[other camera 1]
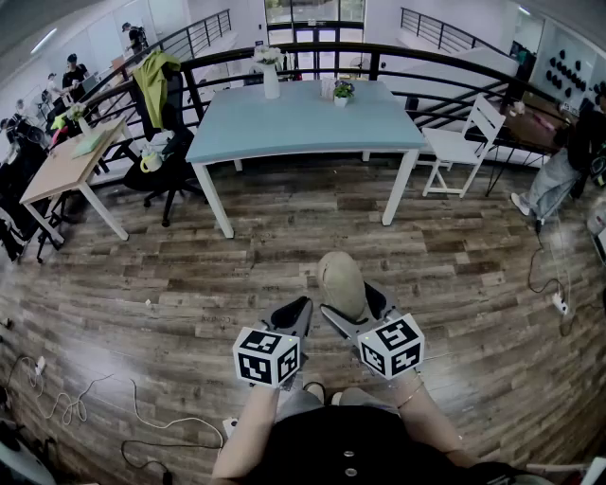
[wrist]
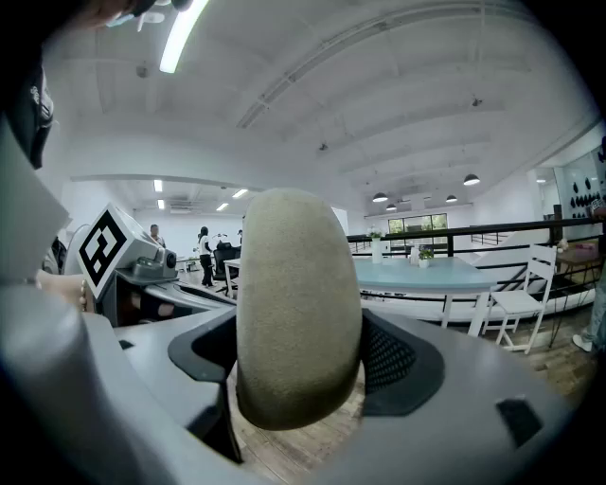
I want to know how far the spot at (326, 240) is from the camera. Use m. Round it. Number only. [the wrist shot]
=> 0.10
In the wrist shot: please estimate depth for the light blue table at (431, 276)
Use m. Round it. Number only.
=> 0.69
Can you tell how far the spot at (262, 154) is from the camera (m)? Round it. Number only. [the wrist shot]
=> 2.86
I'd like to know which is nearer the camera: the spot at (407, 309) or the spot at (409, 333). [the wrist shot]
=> spot at (409, 333)
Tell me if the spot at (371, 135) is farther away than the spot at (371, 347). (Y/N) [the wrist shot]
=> Y
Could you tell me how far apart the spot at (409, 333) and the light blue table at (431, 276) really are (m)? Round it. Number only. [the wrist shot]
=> 0.98
